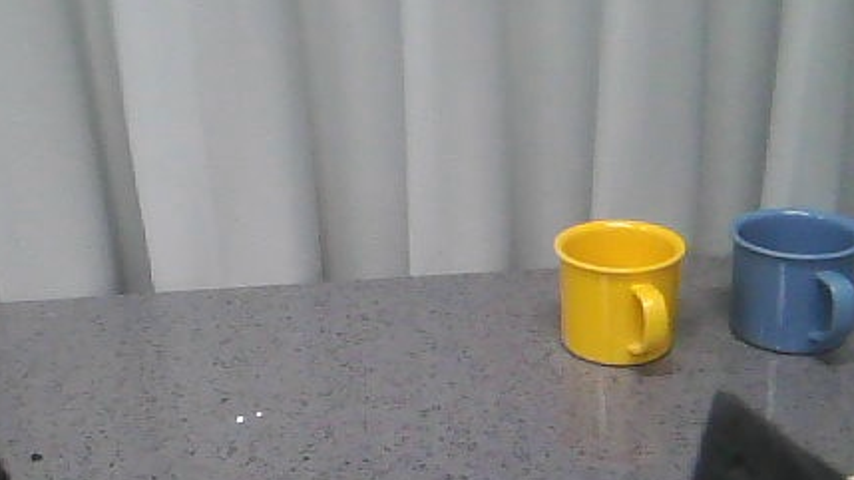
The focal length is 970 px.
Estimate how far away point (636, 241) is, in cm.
62.1
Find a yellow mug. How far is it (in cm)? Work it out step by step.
Pixel: (622, 263)
Opposite edges: (620, 220), (620, 363)
Size in the image = 363 − 220 = 143 px
Real size ≈ 9.4 cm
Depth = focal length × real size / size in the image = 970 × 9.4 / 143 = 63.8 cm
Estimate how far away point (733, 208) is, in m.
0.739
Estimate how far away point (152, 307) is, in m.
0.732
